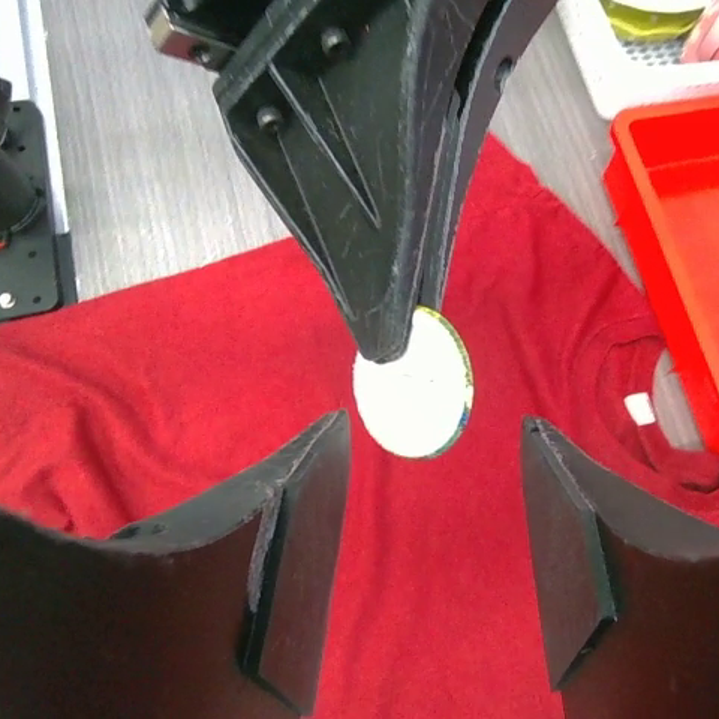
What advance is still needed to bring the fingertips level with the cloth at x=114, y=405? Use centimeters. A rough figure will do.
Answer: Approx. 17 cm.
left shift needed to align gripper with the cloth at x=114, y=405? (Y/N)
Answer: Y
